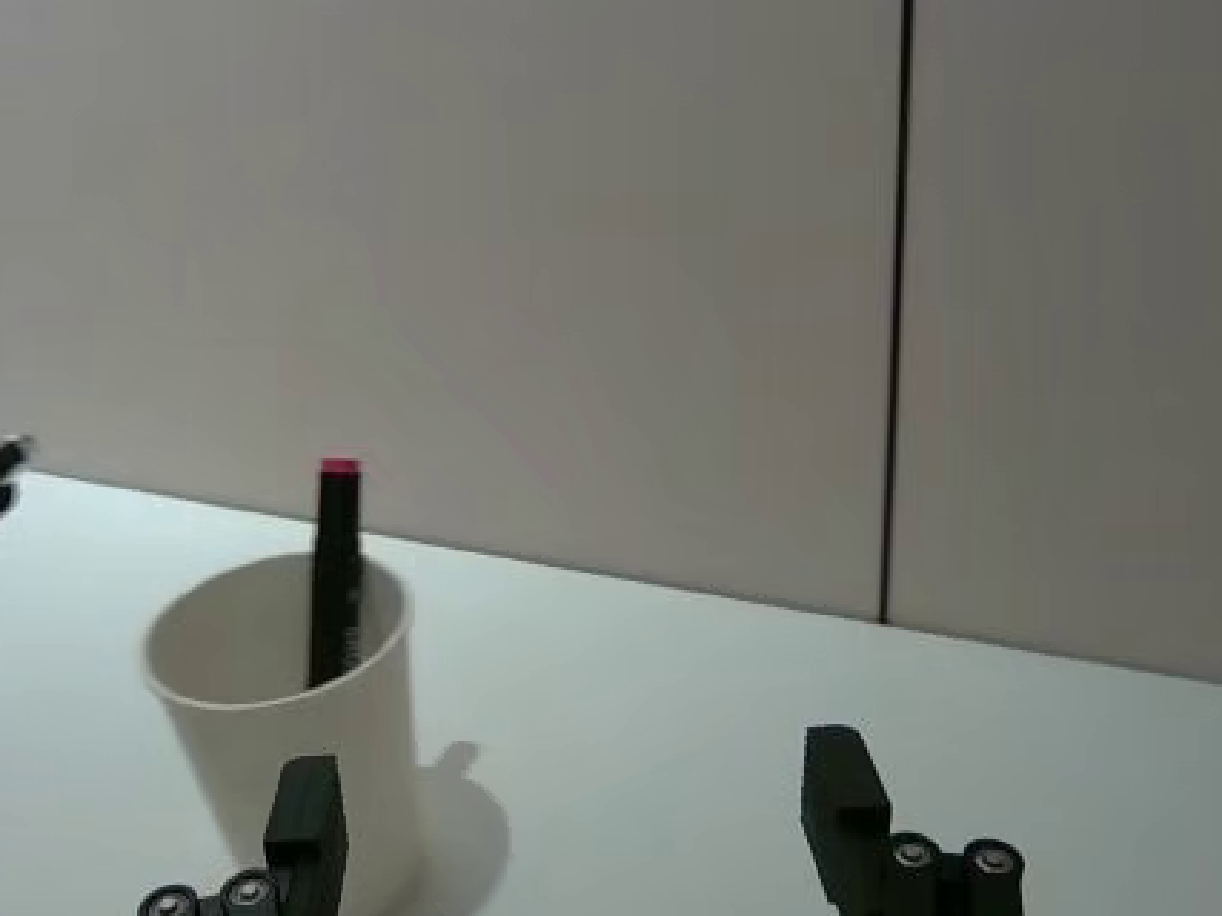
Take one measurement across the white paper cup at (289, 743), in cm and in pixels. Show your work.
Real size ≈ 7.3 cm
Edge pixels: (184, 748), (413, 738)
Apparent size = sqrt((413 - 184)^2 + (748 - 738)^2) = 229 px
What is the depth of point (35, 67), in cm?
60.4
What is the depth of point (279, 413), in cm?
64.8
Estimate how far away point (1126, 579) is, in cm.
46.7
